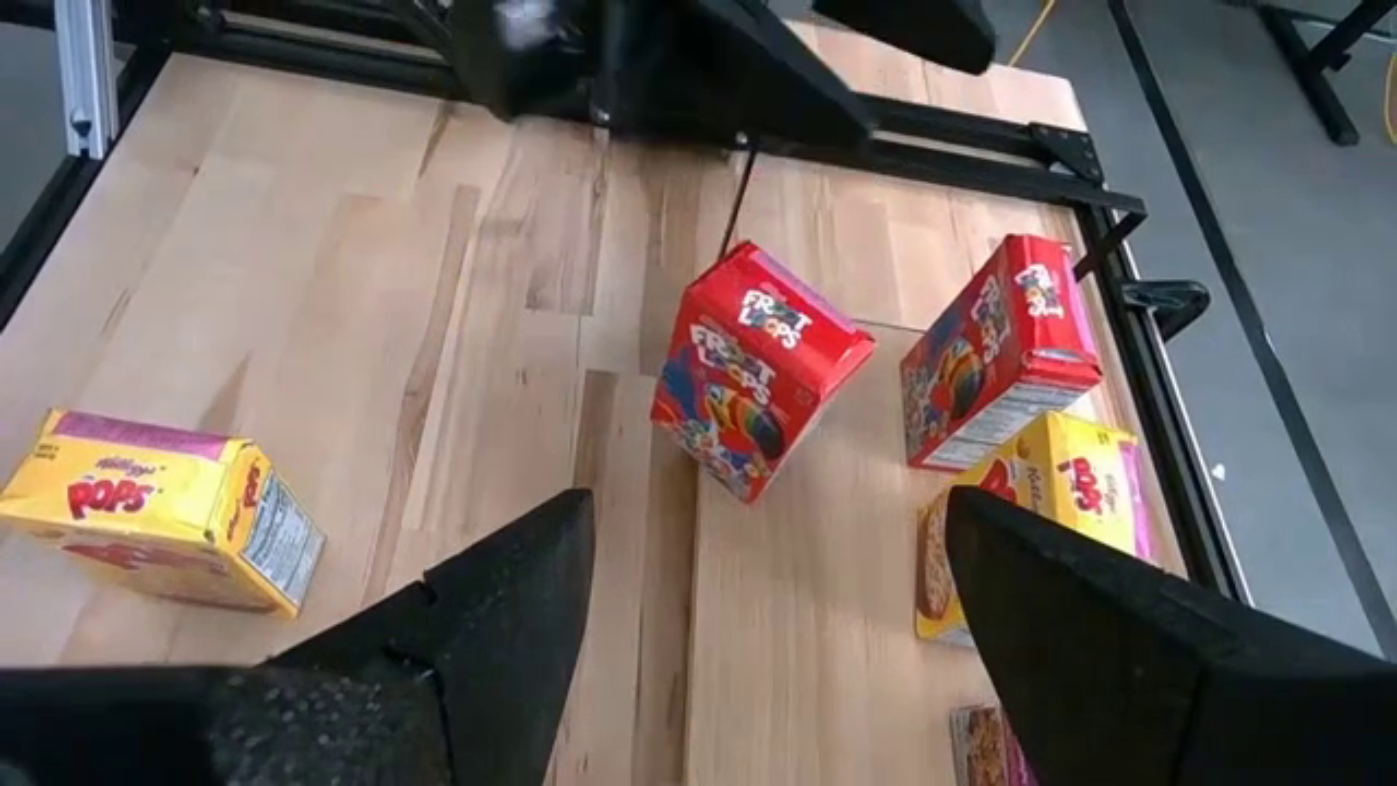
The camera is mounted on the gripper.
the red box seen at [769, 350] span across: 7.2 cm
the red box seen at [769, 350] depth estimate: 28.1 cm
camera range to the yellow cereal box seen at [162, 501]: 24.7 cm
